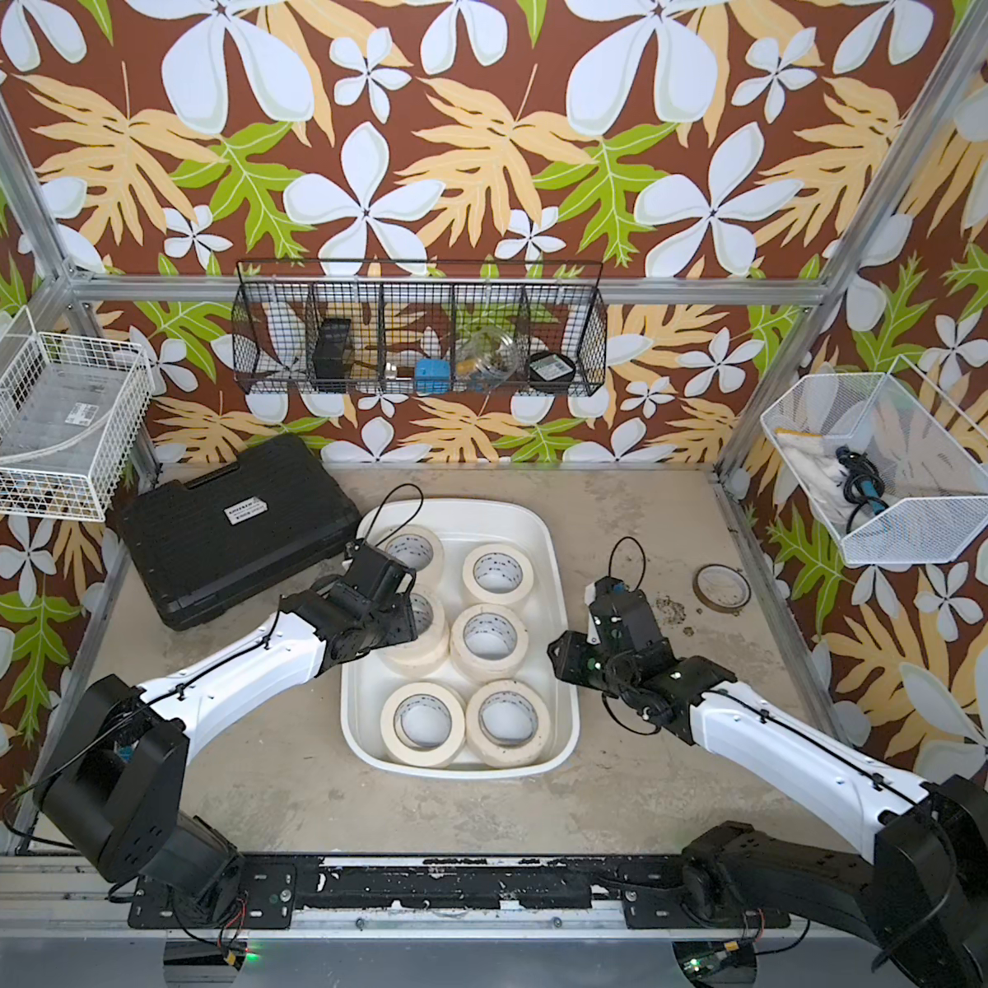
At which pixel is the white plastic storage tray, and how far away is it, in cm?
(482, 686), 86.6 cm
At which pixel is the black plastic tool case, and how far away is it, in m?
(222, 534), 1.051 m
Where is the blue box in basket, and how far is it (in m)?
(433, 375), 0.969 m
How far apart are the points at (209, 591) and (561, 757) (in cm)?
58.4
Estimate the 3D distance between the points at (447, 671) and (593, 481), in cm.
52.6
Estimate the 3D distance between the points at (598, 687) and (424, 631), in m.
0.270
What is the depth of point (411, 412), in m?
1.174
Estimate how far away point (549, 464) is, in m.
1.287
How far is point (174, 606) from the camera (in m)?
0.949
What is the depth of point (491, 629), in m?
0.975
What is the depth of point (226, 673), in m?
0.514
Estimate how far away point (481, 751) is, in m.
0.800
